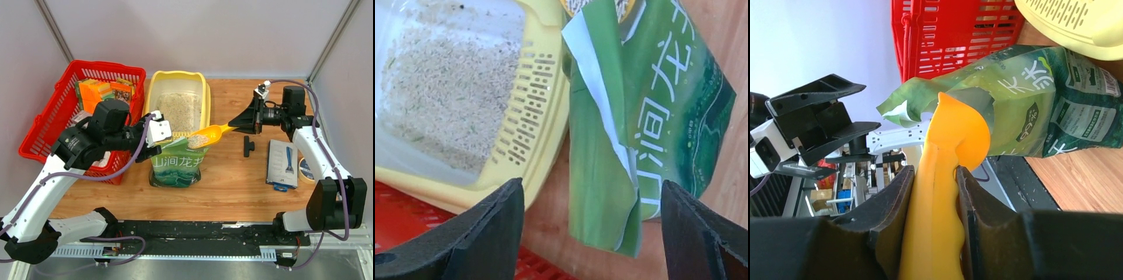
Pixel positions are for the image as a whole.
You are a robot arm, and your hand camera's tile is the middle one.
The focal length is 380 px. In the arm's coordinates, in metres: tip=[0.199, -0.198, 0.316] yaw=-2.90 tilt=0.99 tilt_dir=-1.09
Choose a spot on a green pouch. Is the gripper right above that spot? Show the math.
Green pouch: at (663, 105)
Where the gripper would land: (606, 185)
Offset right in the image ≈ 0.007 m
Offset up in the image ≈ 0.052 m
Image right, in the arm's axes = (cos(yaw), sin(yaw)) = (cos(-2.90), sin(-2.90)) = (-0.971, -0.239)
Image up, in the arm's axes = (-sin(yaw), cos(yaw)) = (0.239, -0.971)
Move = offset right × image right + offset up × image up = 0.007 × (-0.971, -0.239) + 0.052 × (0.239, -0.971) = (0.006, -0.052) m
Target = tip + move = (0.199, -0.198) + (0.006, -0.052) = (0.205, -0.250) m
Distance to move = √(0.006² + (-0.052)²) = 0.052 m
Lined up (within 0.02 m)? 0.052 ≥ 0.02, so no
